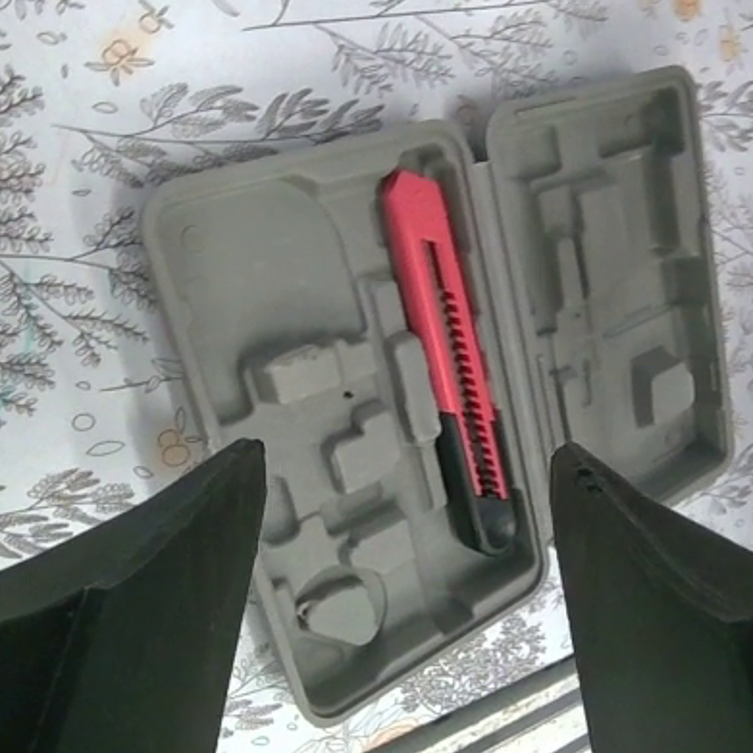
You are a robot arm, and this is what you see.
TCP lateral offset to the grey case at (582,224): 3 in right
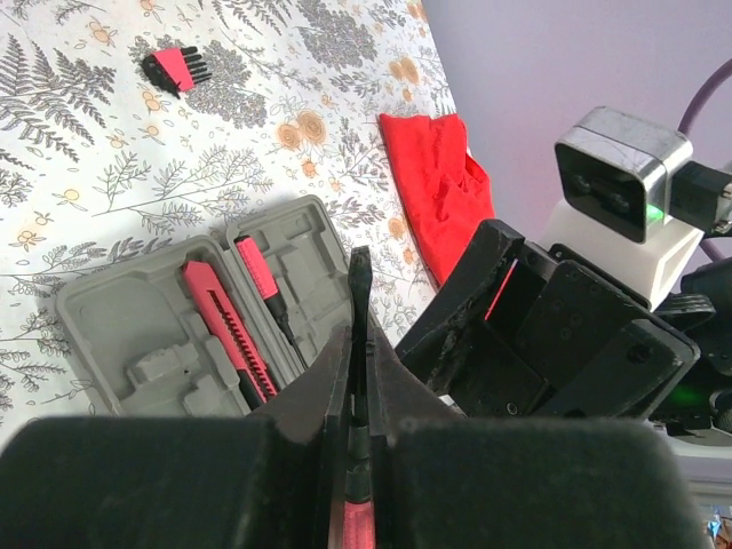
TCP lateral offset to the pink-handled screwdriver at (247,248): 4 in left
